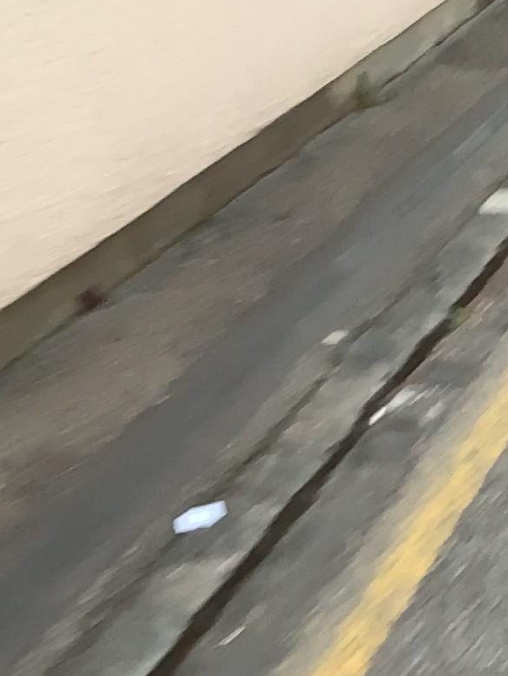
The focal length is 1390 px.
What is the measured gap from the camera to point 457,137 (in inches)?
158

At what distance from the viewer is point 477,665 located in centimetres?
191

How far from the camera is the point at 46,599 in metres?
2.11

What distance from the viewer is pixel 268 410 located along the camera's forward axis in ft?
8.59

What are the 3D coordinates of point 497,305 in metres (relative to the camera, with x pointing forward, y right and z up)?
(3.02, 0.53, 0.07)

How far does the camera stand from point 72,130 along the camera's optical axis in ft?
9.69

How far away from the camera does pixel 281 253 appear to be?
3268 millimetres

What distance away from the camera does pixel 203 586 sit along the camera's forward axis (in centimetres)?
212

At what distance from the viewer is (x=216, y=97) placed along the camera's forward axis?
3528 mm

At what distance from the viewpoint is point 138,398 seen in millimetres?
2687

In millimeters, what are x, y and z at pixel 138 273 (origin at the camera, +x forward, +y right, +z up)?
(3223, -265, 147)
